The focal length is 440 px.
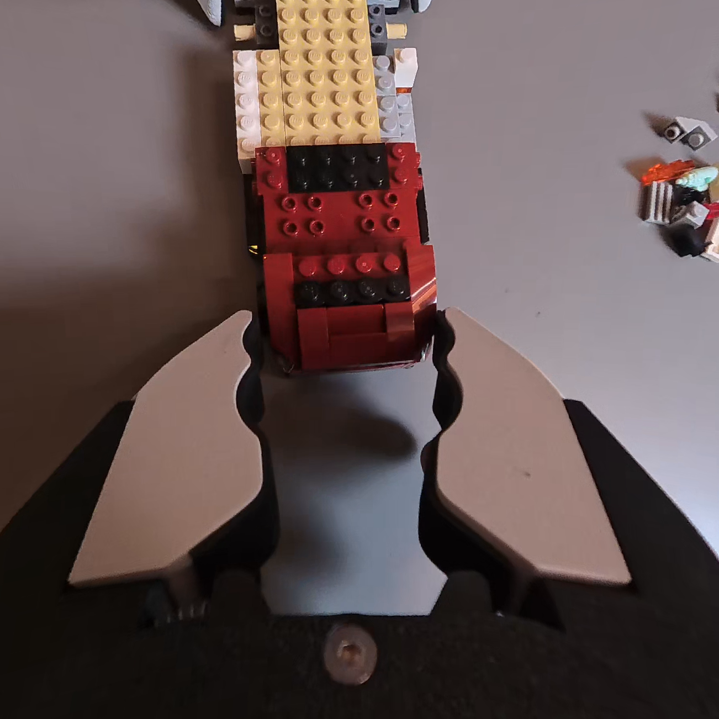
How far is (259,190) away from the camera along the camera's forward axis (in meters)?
0.136

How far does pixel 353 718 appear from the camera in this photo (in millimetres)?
46

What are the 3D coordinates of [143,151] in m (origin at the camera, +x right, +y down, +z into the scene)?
(-0.080, -0.077, 0.160)

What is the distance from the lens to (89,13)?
16.3cm

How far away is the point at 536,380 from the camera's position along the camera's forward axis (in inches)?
3.88

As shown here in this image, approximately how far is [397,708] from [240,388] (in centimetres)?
6.4

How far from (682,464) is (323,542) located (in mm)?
133

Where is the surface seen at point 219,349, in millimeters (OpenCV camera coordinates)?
(-34, -3, 107)

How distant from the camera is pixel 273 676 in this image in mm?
49

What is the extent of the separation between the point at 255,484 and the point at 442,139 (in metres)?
0.154

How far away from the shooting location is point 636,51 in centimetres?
18.5

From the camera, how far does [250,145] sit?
14.3cm

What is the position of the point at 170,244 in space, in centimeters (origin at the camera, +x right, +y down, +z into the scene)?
(-6.8, -4.2, 15.8)

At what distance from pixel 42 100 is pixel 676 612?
0.226 m

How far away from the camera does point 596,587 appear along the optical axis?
6.2 centimetres

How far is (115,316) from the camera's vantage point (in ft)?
0.502

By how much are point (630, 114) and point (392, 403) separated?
15.5cm
